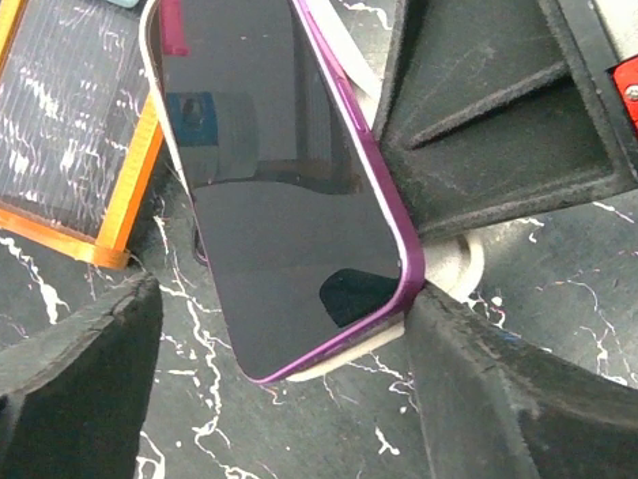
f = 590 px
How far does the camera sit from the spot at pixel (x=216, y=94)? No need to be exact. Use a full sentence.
The distance between the lens and the spot at pixel (x=216, y=94) is 179 millimetres.

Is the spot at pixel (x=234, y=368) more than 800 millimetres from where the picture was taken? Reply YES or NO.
NO

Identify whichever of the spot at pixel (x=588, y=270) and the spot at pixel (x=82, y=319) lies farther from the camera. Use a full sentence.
As for the spot at pixel (x=588, y=270) and the spot at pixel (x=82, y=319), the farther away is the spot at pixel (x=588, y=270).

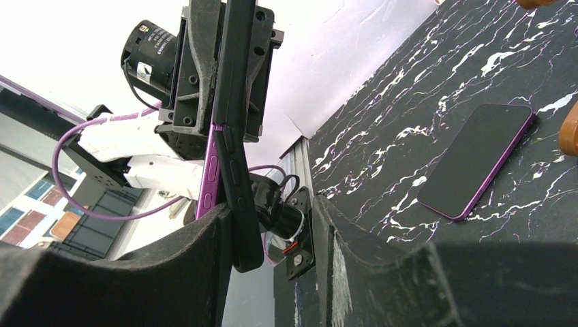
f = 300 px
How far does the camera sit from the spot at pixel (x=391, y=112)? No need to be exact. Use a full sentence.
The distance between the lens and the spot at pixel (x=391, y=112) is 529 millimetres.

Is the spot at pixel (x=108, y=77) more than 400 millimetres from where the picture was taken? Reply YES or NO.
YES

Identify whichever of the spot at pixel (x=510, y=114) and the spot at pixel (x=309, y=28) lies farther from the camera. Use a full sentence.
As for the spot at pixel (x=510, y=114) and the spot at pixel (x=309, y=28), the farther away is the spot at pixel (x=309, y=28).

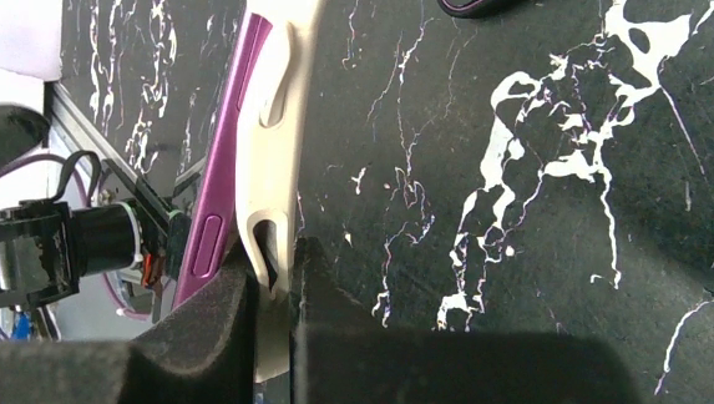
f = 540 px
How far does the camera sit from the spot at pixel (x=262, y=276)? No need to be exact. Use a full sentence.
The distance between the lens and the spot at pixel (x=262, y=276) is 108 millimetres.

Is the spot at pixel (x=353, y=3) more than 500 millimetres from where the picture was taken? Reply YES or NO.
NO

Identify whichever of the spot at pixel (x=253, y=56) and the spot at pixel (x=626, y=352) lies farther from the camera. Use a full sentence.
As for the spot at pixel (x=253, y=56) and the spot at pixel (x=626, y=352), the farther away is the spot at pixel (x=626, y=352).

